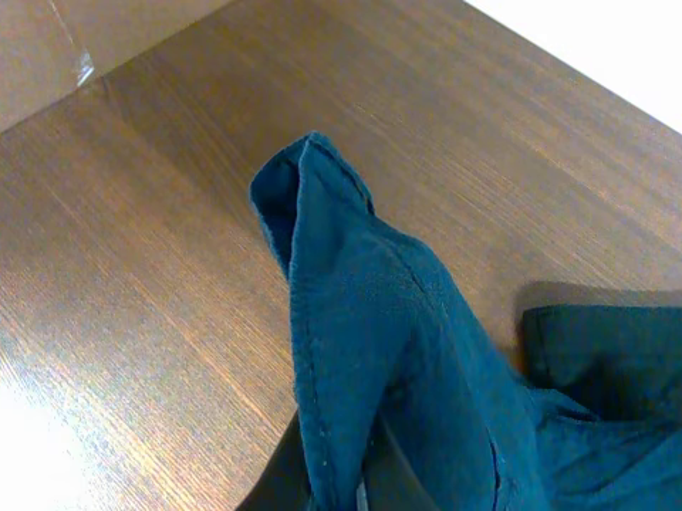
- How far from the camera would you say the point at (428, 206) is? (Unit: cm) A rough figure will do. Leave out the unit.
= 45
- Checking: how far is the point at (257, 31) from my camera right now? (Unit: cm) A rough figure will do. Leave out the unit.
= 55
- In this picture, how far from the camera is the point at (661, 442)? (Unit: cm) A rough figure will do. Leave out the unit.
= 32
